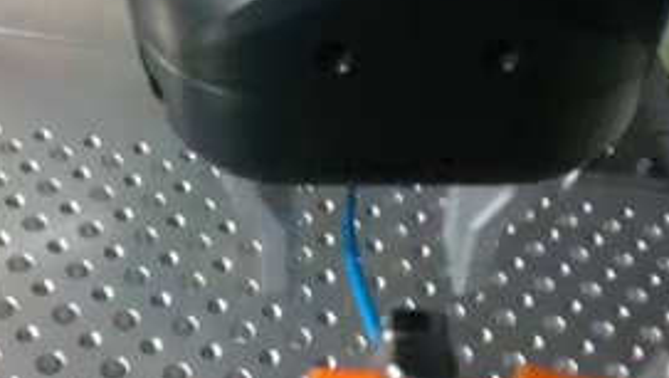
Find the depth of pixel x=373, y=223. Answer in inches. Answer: ~12.3 in
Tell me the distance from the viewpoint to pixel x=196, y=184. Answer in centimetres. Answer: ~30.9 cm
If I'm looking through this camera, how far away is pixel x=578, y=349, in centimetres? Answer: ~28.3 cm
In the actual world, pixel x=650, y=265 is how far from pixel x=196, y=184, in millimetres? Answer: ~197 mm
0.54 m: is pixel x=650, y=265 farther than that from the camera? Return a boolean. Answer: false
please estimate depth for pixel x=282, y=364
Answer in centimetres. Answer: ~25.3 cm
